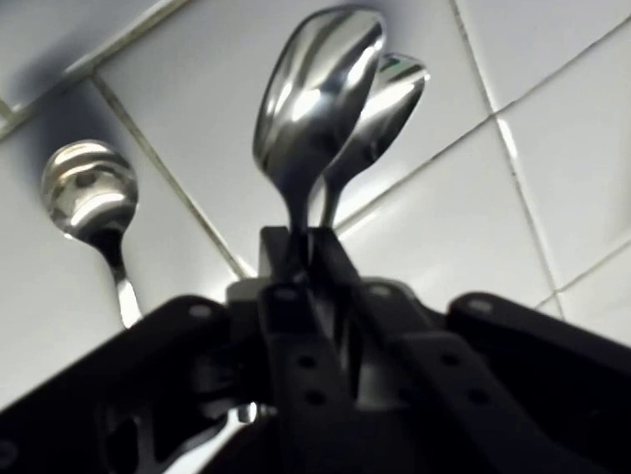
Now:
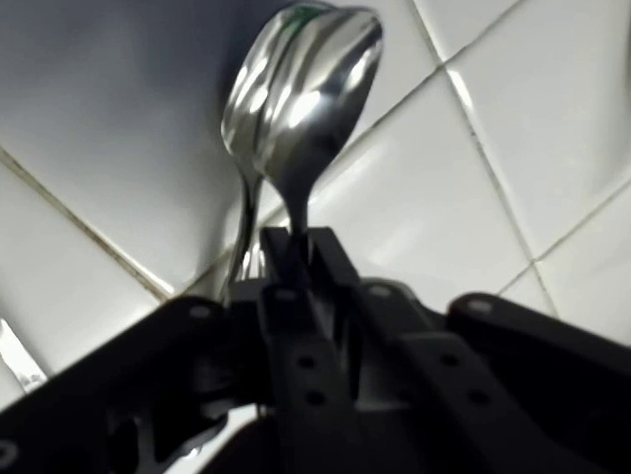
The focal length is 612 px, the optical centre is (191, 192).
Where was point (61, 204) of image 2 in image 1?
[183, 194]
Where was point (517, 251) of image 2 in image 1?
[542, 281]
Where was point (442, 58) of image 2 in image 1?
[494, 108]
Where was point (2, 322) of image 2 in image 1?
[126, 281]
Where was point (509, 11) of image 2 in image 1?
[552, 76]
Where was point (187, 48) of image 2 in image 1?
hidden
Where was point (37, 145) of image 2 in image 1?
[175, 145]
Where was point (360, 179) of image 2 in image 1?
[416, 201]
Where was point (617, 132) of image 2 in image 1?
out of view
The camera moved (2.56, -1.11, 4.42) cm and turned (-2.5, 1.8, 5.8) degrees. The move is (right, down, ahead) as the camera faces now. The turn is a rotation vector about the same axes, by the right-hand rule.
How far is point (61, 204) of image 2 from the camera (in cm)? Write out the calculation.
Match in image 1: (183, 194)
Lens distortion: small
With the camera's turn undone = (183, 194) rotated by (2.5, -1.8, -5.8) degrees = (163, 169)
Shift in x = 163 − 61 = 102 px
Pixels from centre = 163 − 191 = -28 px
Depth = (focal length × move right − pixels from centre × move ahead) ÷ shift = (612 × 2.56 − (-28) × 4.42) ÷ 102 = (1566.72 − (-123.76)) ÷ 102 = 1690.48 ÷ 102 = 16.6 cm
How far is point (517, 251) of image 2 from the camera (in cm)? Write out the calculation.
Match in image 1: (542, 281)
Lens distortion: small
With the camera's turn undone = (542, 281) rotated by (2.5, -1.8, -5.8) degrees = (521, 219)
Shift in y = 219 − 251 = -32 px
Pixels from centre = 219 − 192 = 27 px
Depth = (focal length × move down − pixels from centre × move ahead) ÷ shift = (612 × (-1.11) − 27 × 4.42) ÷ (-32) = (-679.32 − 119.34) ÷ (-32) = -798.66 ÷ (-32) = 25.0 cm
